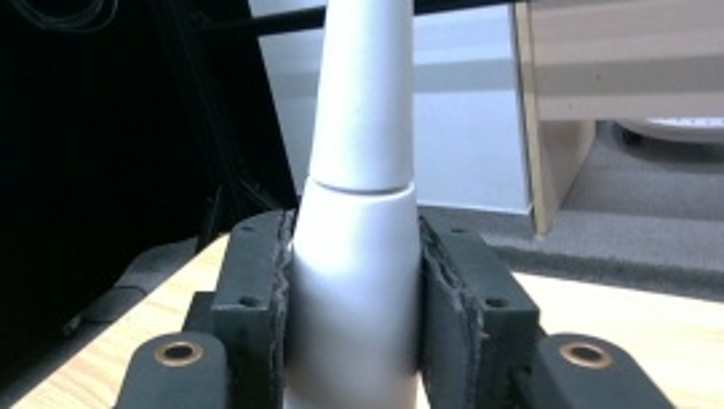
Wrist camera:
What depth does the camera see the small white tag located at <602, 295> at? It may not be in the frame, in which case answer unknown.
unknown

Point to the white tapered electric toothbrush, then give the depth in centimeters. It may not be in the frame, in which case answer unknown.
<356, 265>, 8.7 cm

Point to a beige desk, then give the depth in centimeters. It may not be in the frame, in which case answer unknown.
<698, 65>, 119.2 cm

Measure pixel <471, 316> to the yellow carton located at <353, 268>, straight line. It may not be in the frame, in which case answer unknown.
unknown

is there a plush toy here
No

